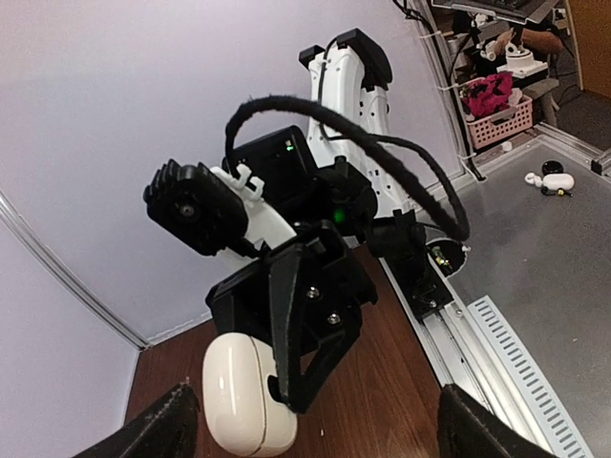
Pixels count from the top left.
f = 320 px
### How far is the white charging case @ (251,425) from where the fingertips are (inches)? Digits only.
1.2

